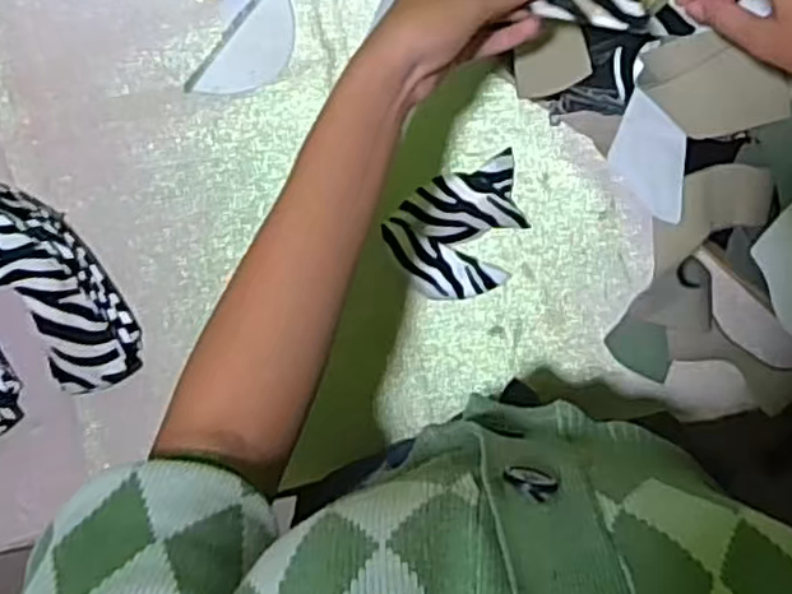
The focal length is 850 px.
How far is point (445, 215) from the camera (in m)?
0.640
